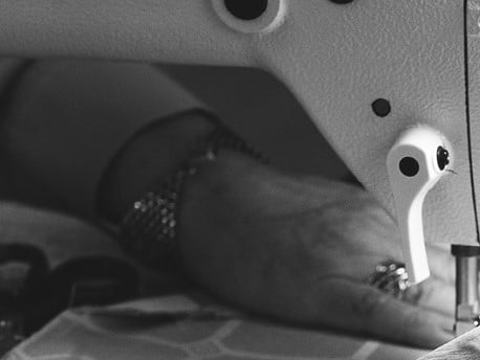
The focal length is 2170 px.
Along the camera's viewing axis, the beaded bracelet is 88 cm out.
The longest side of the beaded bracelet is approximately 6 cm.
